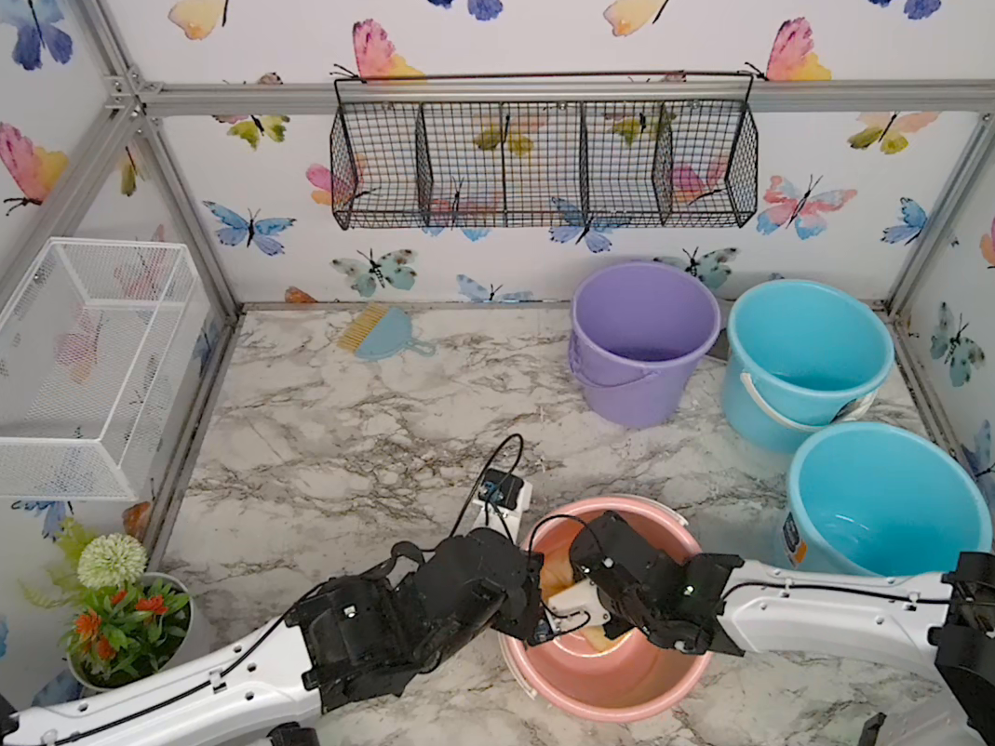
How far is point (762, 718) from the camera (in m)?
0.815
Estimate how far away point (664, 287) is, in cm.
101.7
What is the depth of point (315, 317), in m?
1.231
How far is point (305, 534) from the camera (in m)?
0.964
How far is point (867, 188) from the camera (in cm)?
108.7
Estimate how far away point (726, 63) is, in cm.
94.3
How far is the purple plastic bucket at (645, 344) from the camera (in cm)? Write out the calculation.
Opposite edges: (640, 428), (650, 260)
Physical size ≈ 25.7 cm
Apparent size = √((650 - 640)² + (428 - 260)²) = 168 px
Focal length ≈ 700 px
Depth = focal length × physical size / apparent size = 700 × 25.7 / 168 = 107.1 cm
